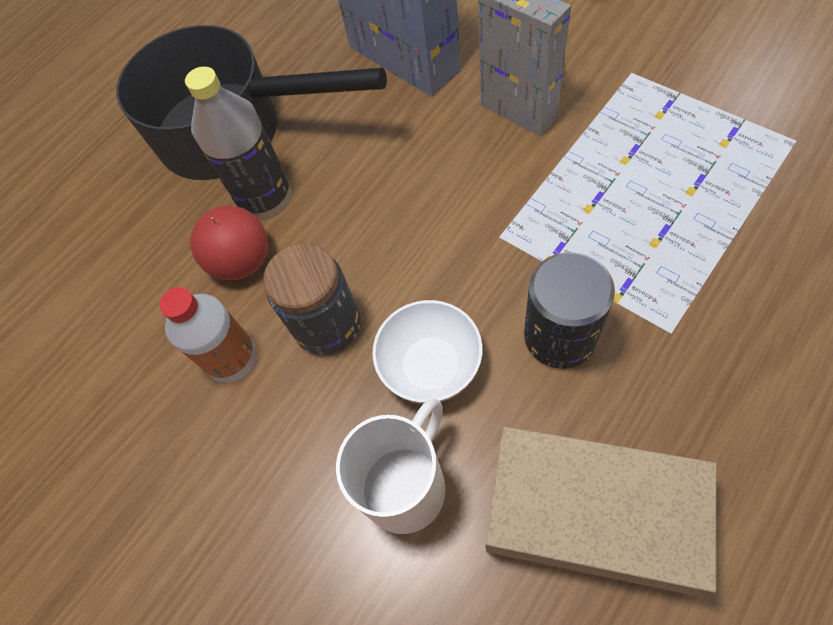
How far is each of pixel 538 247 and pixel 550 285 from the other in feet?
0.504

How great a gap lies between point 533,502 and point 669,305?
26.7 centimetres

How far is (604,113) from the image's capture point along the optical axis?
2.510 ft

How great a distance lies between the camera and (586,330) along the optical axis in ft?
1.785

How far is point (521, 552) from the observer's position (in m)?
0.498

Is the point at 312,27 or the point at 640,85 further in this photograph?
the point at 312,27

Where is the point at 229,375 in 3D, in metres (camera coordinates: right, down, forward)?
(-0.194, 0.066, 0.646)

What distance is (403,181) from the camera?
0.753 m

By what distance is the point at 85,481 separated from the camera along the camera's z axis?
2.066ft

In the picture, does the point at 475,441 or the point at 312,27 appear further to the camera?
the point at 312,27

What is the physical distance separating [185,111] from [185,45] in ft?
0.279

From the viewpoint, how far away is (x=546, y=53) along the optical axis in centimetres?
64.9

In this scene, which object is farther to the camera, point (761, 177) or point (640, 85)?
point (640, 85)

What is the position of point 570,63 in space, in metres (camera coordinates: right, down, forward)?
(0.201, -0.324, 0.808)

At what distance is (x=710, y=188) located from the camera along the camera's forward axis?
701mm

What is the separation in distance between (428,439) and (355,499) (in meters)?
0.083

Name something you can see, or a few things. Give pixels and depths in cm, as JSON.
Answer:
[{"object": "box", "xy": [605, 511], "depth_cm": 50.4}, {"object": "bowl", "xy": [427, 351], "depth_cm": 64.7}]

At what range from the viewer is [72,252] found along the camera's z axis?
2.498 ft
